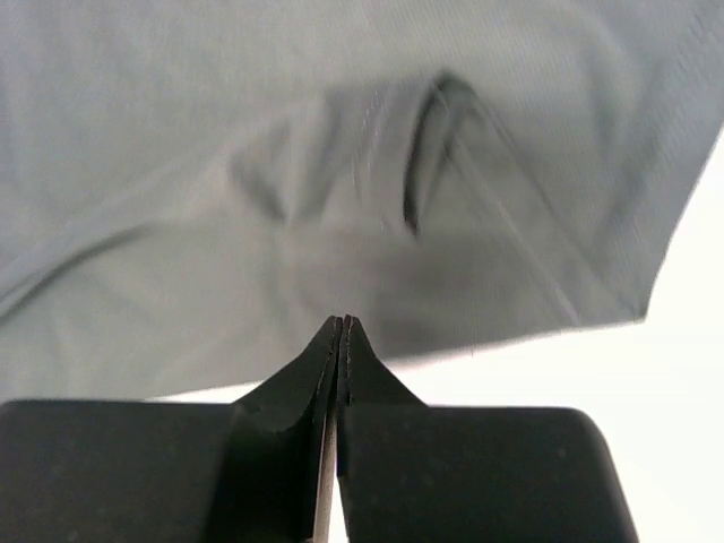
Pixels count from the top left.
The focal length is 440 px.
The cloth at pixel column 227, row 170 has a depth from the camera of 0.180m.
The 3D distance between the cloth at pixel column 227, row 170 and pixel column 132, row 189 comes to 0.045m.
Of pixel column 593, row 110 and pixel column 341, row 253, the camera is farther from pixel column 341, row 253.
